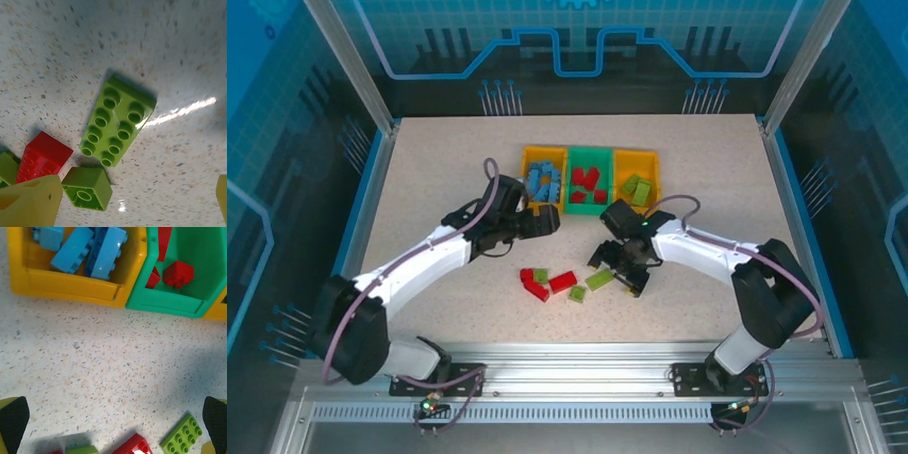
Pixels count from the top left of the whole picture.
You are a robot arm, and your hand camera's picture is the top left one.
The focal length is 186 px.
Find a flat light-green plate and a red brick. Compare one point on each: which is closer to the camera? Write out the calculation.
Flat light-green plate: pixel (117, 124), depth ≈ 11.7 cm
Red brick: pixel (42, 155), depth ≈ 14.2 cm
Compare the depths: 11.7 < 14.2
Answer: flat light-green plate
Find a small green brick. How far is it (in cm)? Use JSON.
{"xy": [86, 188], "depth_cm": 14.3}
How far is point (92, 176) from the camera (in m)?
0.150
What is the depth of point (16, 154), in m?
0.186
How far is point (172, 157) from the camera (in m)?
0.133
